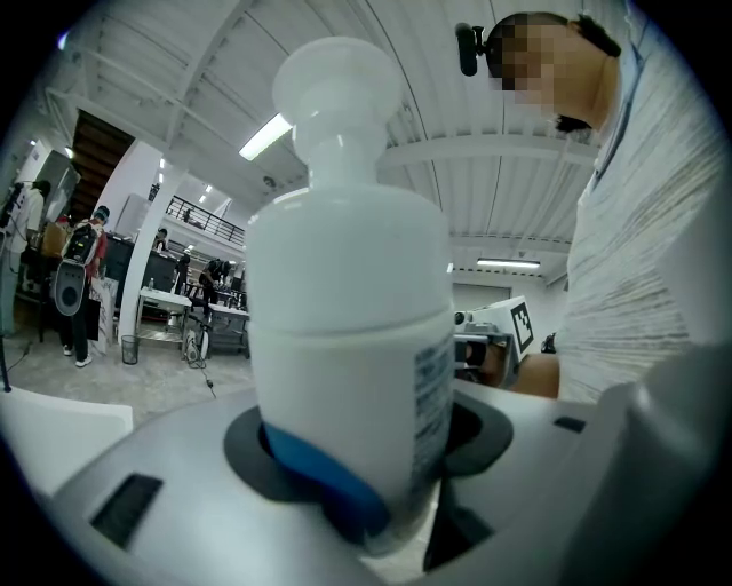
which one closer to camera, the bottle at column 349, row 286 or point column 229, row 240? The closer one is the bottle at column 349, row 286.
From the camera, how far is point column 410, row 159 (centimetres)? Estimated at 147.6 cm.
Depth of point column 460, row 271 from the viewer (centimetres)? Point column 460, row 271 sits about 451.2 cm away.
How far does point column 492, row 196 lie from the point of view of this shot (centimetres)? 177.6 cm or so.
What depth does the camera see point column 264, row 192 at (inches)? About 104.4 in.
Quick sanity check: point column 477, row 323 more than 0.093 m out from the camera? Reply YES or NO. YES.
